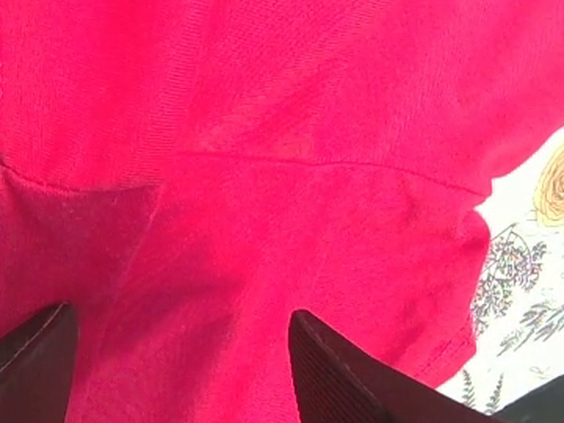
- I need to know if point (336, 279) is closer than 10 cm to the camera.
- No
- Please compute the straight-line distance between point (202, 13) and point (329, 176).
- 5.9 cm
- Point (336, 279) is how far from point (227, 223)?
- 4.8 cm
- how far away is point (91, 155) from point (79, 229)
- 1.7 cm
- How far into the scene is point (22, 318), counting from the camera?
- 13.5 cm
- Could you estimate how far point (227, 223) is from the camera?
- 15.7 cm
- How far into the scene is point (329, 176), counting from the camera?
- 17.0 cm
